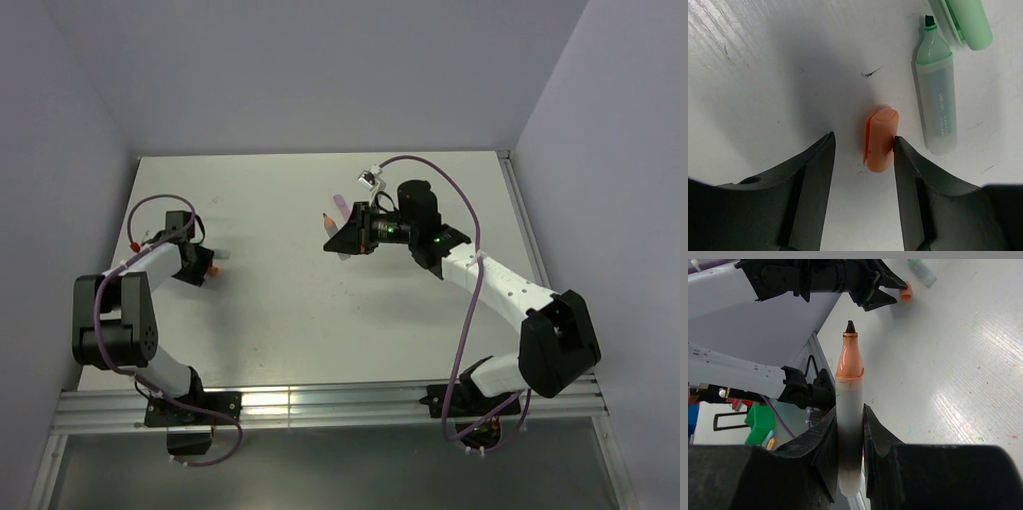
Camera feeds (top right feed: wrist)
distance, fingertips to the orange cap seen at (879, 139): 0.4 inches
